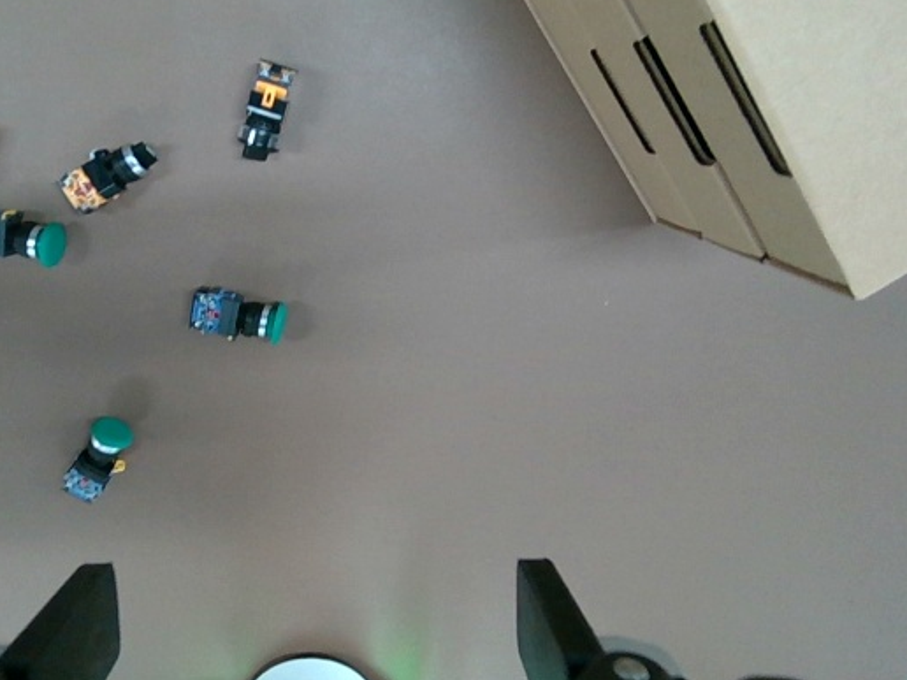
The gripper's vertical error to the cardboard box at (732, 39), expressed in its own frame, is 17.4 centimeters up.
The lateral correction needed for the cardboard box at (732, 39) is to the right.
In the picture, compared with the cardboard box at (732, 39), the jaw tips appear lower.
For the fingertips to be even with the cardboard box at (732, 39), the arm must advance 16.9 centimeters.
